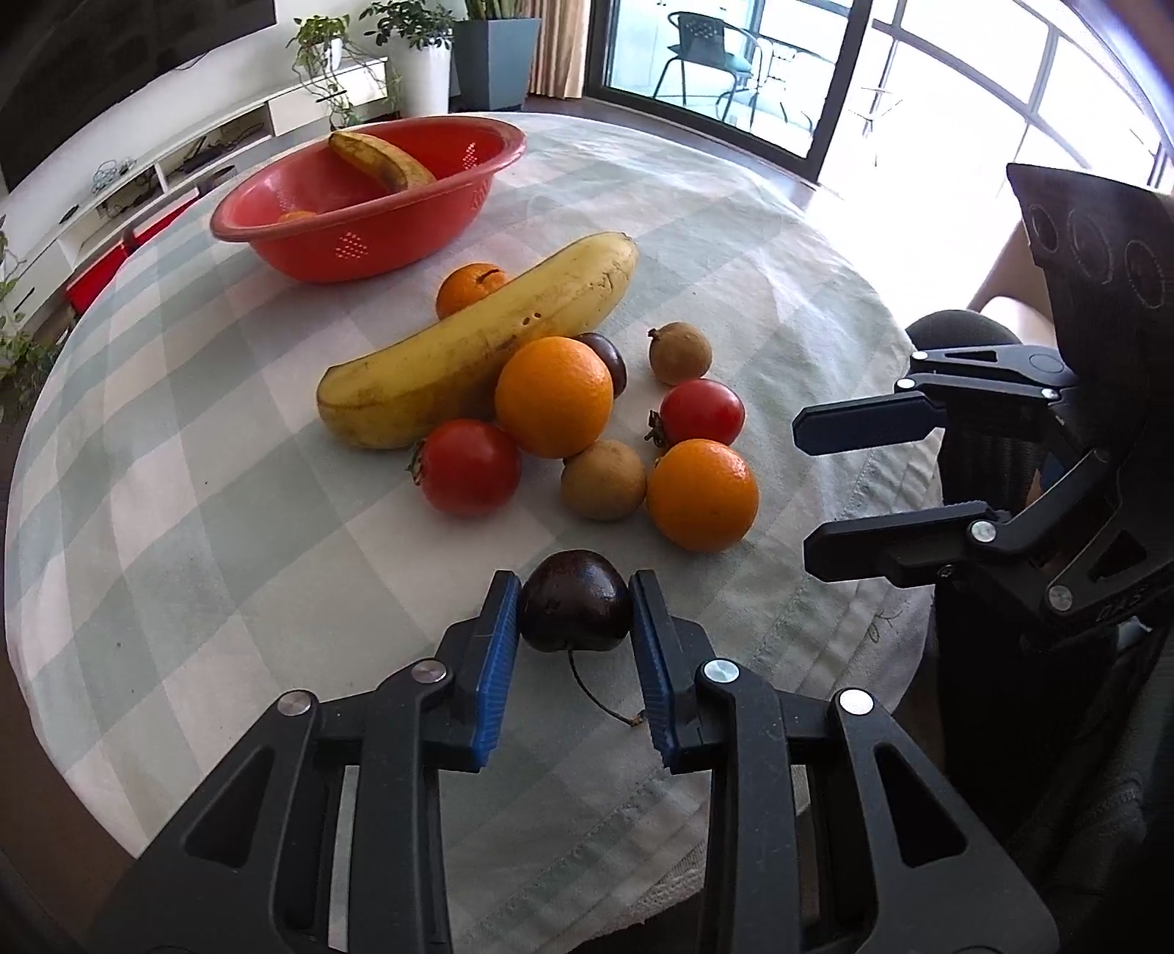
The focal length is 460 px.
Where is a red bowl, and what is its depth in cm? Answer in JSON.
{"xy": [470, 202], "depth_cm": 20.8}
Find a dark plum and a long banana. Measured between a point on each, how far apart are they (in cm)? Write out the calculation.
Dark plum: at (577, 600), depth ≈ 11.0 cm
Long banana: at (481, 346), depth ≈ 15.0 cm
Gap in the image plane ≈ 8.2 cm
Depth gap = 15.0 − 11.0 = 4.0 cm
Total distance = √(gap in the image plane² + depth gap²) = √(8.2² + 4.0²) = 9.1 cm
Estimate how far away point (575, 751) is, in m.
0.112
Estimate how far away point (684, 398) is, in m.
0.155
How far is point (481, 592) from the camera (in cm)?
14.0
